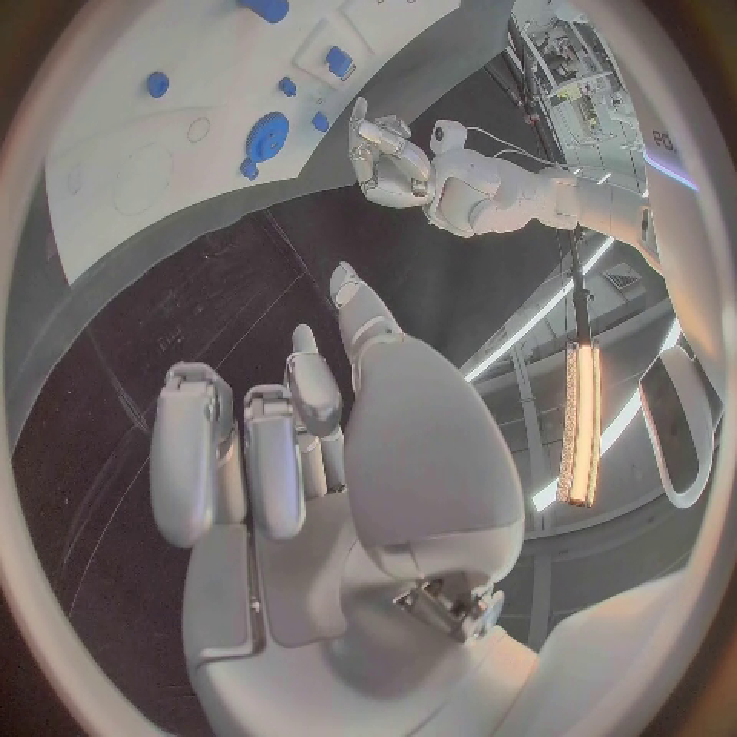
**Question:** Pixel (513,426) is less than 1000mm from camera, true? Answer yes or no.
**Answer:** no

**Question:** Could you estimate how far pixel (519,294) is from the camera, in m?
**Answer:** 1.08m

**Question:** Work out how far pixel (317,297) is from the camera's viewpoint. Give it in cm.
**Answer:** 99cm

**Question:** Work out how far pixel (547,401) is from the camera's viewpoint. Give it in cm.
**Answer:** 202cm

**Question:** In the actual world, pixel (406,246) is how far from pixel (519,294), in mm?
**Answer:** 812mm

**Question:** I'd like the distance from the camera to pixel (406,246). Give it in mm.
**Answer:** 958mm

